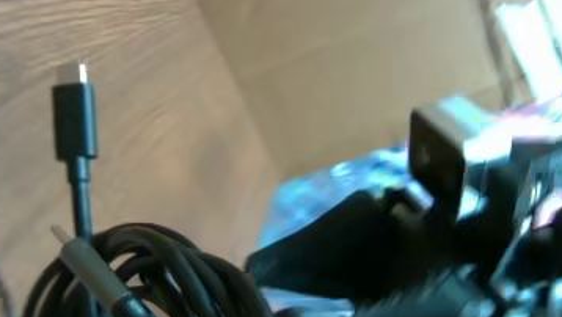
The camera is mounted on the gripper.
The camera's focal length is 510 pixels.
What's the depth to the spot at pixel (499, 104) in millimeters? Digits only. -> 917
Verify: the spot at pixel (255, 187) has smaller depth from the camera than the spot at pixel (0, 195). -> no
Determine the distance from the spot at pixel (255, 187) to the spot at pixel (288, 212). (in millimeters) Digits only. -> 233
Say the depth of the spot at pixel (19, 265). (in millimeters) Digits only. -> 369
